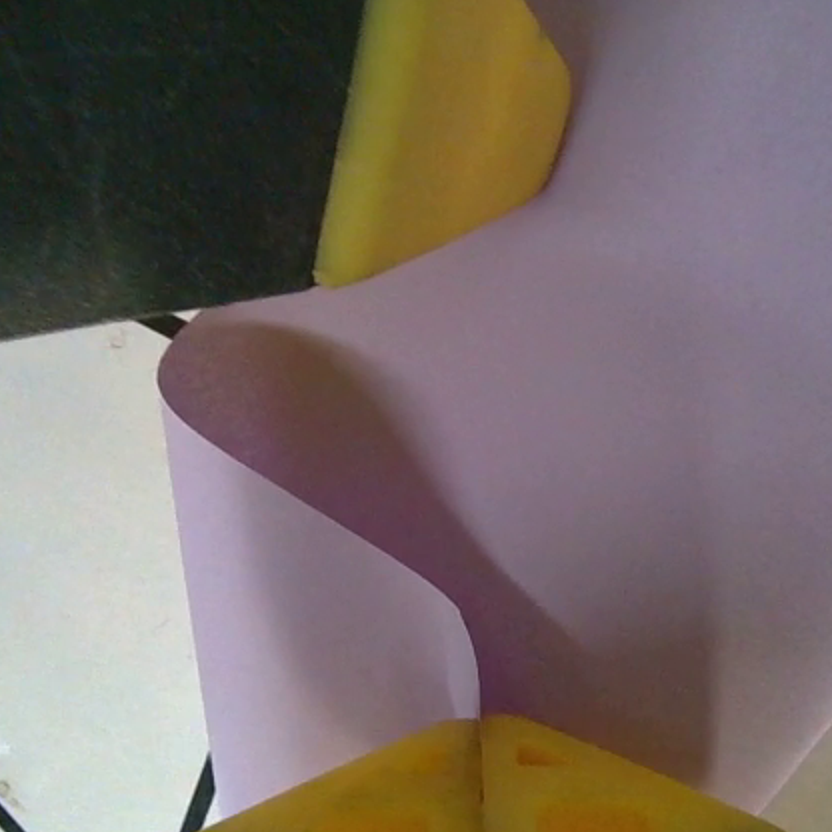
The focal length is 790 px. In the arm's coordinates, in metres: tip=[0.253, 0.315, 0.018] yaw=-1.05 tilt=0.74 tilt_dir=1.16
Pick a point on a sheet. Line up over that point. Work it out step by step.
Sheet: at (785, 383)
Going straight down, the gripper lands at: (507, 748)
Offset right in the image ≈ 0.036 m
Offset up in the image ≈ 0.042 m
Image right, in the arm's axes = (cos(yaw), sin(yaw)) = (cos(-1.05), sin(-1.05)) = (0.498, -0.867)
Image up, in the arm's axes = (-sin(yaw), cos(yaw)) = (0.867, 0.498)
Move = offset right * image right + offset up * image up = 0.036 * (0.498, -0.867) + 0.042 * (0.867, 0.498) = (0.054, -0.010) m
Goal = tip + move = (0.253, 0.315) + (0.054, -0.010) = (0.307, 0.305) m
Length of the move = sqrt(0.054^2 + (-0.010)^2) = 0.055 m
Already lined up (within 0.02 m)? 0.055 >= 0.02, so no
